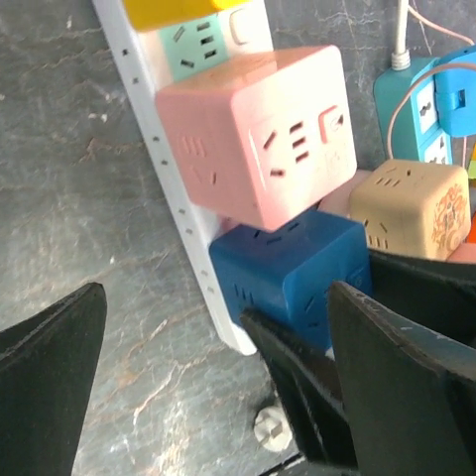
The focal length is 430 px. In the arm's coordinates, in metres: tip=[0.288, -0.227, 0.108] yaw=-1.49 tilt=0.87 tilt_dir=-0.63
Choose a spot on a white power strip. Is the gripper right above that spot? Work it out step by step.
White power strip: at (138, 54)
Where the gripper would land: (100, 235)
Gap right in the image ≈ 0.011 m
Gap up in the image ≈ 0.085 m
Image right, in the arm's axes = (cos(yaw), sin(yaw)) = (cos(-1.49), sin(-1.49)) = (0.081, -0.997)
Image up, in the arm's axes = (-sin(yaw), cos(yaw)) = (0.997, 0.081)
Move = gap right × image right + gap up × image up = 0.011 × (0.081, -0.997) + 0.085 × (0.997, 0.081) = (0.086, -0.004) m
Target = tip + move = (0.288, -0.227) + (0.086, -0.004) = (0.374, -0.231) m
Distance to move = √(0.086² + (-0.004)²) = 0.086 m
Lined up (within 0.02 m)? 0.086 ≥ 0.02, so no
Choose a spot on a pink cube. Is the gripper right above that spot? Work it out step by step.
Pink cube: at (255, 116)
Where the gripper would land: (100, 235)
Gap right in the image ≈ 0.026 m
Gap up in the image ≈ 0.059 m
Image right, in the arm's axes = (cos(yaw), sin(yaw)) = (cos(-1.49), sin(-1.49)) = (0.081, -0.997)
Image up, in the arm's axes = (-sin(yaw), cos(yaw)) = (0.997, 0.081)
Move = gap right × image right + gap up × image up = 0.026 × (0.081, -0.997) + 0.059 × (0.997, 0.081) = (0.061, -0.021) m
Target = tip + move = (0.288, -0.227) + (0.061, -0.021) = (0.349, -0.248) m
Distance to move = √(0.061² + (-0.021)²) = 0.065 m
Lined up (within 0.02 m)? 0.065 ≥ 0.02, so no
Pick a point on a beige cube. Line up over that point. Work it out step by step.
Beige cube: at (410, 200)
Where the gripper would land: (100, 235)
Gap right in the image ≈ 0.168 m
Gap up in the image ≈ 0.009 m
Image right, in the arm's axes = (cos(yaw), sin(yaw)) = (cos(-1.49), sin(-1.49)) = (0.081, -0.997)
Image up, in the arm's axes = (-sin(yaw), cos(yaw)) = (0.997, 0.081)
Move = gap right × image right + gap up × image up = 0.168 × (0.081, -0.997) + 0.009 × (0.997, 0.081) = (0.023, -0.167) m
Target = tip + move = (0.288, -0.227) + (0.023, -0.167) = (0.311, -0.394) m
Distance to move = √(0.023² + (-0.167)²) = 0.169 m
Lined up to begin with (within 0.02 m)? 0.169 ≥ 0.02, so no
